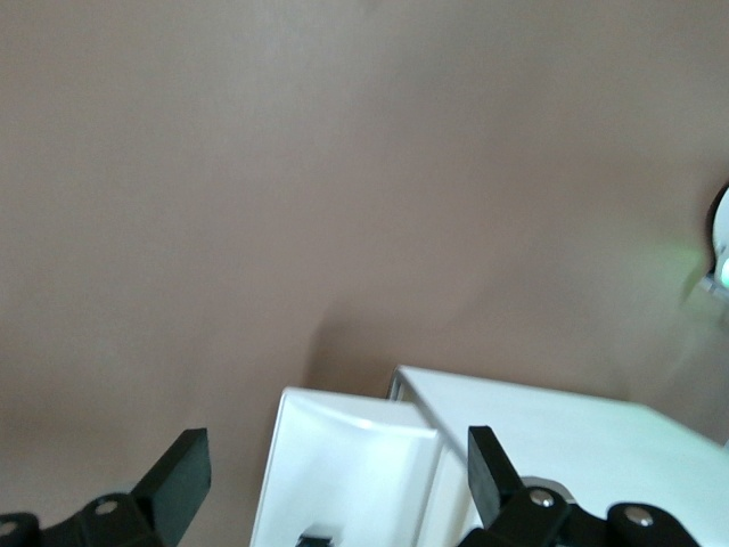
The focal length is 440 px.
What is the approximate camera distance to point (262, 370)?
1.549ft

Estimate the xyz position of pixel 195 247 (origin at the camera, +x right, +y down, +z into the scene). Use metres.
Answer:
(-0.170, -0.027, 0.436)

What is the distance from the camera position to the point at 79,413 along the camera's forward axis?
438 millimetres

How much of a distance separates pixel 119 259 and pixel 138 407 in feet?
0.504

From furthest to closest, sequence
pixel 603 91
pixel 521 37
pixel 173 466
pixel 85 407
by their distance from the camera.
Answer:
pixel 603 91 > pixel 521 37 > pixel 85 407 > pixel 173 466

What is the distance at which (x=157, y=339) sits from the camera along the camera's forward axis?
44.3cm

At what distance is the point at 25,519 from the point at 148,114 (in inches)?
15.41

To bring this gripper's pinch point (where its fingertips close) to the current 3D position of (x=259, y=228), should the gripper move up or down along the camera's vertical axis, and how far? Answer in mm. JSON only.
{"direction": "up", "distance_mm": 107}

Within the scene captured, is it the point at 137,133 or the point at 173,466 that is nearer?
the point at 173,466

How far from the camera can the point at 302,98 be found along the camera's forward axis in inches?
17.06

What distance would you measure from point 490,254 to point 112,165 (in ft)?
1.311

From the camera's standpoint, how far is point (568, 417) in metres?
0.458

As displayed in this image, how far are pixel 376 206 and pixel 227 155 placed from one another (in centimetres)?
15.8

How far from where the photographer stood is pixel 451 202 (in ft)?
1.592

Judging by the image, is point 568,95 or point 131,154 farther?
point 568,95

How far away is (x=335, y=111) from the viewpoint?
0.442 m

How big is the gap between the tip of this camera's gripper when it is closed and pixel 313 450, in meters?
0.279

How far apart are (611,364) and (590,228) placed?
0.184 metres

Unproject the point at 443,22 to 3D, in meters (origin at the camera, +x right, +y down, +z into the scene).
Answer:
(0.079, -0.260, 0.450)

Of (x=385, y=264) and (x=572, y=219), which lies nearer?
(x=385, y=264)

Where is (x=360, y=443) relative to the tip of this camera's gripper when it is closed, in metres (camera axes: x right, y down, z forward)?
(0.004, 0.104, 0.264)

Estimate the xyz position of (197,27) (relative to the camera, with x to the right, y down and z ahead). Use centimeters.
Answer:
(-15.6, -22.8, 40.3)

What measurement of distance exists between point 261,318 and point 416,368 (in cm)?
18.3

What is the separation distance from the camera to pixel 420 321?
502mm

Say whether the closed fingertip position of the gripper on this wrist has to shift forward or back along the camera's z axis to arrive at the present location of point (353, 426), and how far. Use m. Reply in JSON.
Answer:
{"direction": "forward", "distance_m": 0.260}

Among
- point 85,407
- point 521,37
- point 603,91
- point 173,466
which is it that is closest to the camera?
point 173,466

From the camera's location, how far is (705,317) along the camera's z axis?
23.40 inches
